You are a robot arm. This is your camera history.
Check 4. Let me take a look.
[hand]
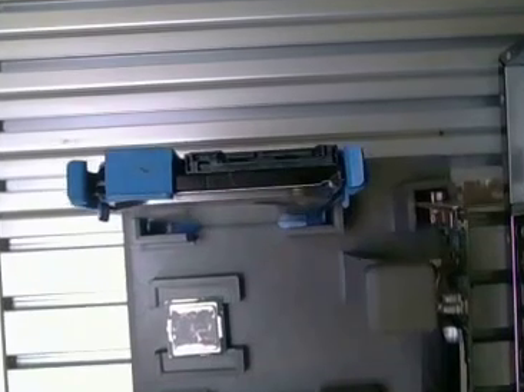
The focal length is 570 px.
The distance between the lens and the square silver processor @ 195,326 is 35.3cm.
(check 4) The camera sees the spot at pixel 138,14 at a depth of 38.7cm.
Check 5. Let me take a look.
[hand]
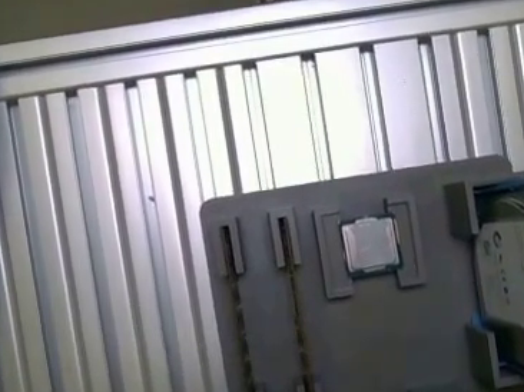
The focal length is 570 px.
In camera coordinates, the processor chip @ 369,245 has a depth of 35.3cm.
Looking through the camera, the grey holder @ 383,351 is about 35.9cm away.
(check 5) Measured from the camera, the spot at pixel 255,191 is 36.9cm away.
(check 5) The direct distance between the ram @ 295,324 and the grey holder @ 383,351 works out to 6.1cm.
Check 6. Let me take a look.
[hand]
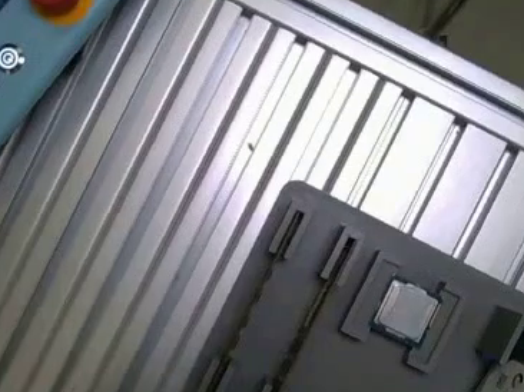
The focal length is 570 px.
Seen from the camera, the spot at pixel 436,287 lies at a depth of 35.9cm.
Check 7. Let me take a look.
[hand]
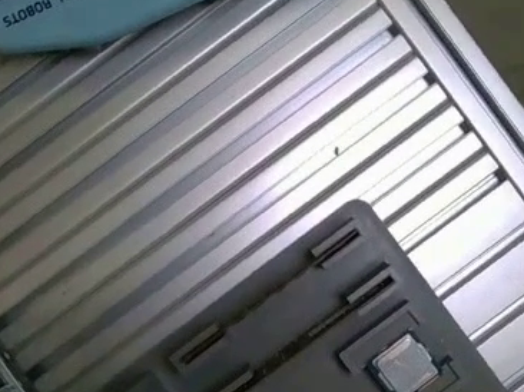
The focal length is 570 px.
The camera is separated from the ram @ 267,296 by 35.9cm.
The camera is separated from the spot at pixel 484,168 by 37.2cm.
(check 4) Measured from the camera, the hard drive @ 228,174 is 22.5cm away.
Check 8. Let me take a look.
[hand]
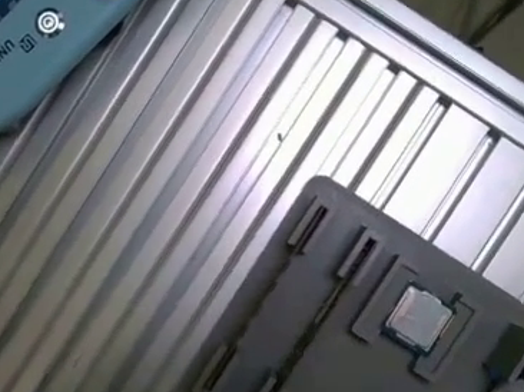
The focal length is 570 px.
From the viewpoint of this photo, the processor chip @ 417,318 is 34.6cm away.
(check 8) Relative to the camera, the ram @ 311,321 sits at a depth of 35.7cm.
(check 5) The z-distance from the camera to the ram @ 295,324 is 35.9cm.
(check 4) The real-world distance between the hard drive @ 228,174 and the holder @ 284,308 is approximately 16.4cm.
